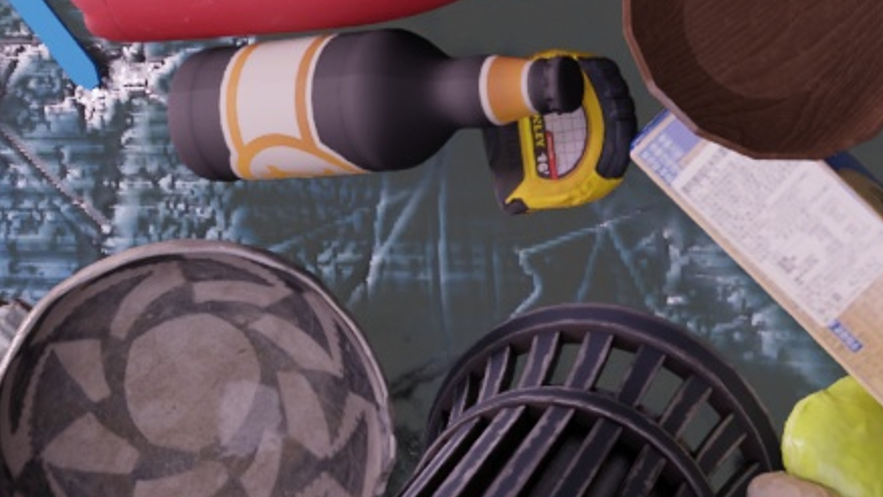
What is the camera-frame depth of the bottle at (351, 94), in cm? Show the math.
Opposite edges: (167, 115), (585, 87)
Physical size across the line of sight ≈ 17.3 cm
Apparent size = √((585 − 167)² + (115 − 87)²) = 419 px
Focal length ≈ 1850 px
Distance from the camera = focal length × physical size / apparent size = 1850 × 17.3 / 419 = 76.4 cm
